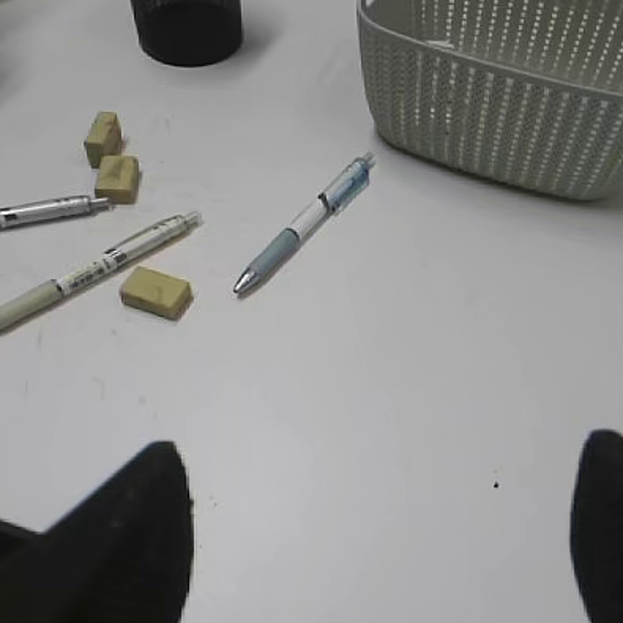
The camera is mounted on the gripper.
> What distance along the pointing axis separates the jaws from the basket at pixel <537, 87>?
Estimated 0.355m.
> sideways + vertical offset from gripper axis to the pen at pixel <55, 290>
The gripper should go 0.174m to the left and 0.080m down.
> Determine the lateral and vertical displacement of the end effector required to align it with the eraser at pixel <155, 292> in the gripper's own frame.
It's 0.121m to the left and 0.082m down.
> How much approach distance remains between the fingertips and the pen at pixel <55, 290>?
0.299m forward.
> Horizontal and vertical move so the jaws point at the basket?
It needs 0.092m to the right and 0.018m up.
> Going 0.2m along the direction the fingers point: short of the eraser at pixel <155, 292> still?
yes
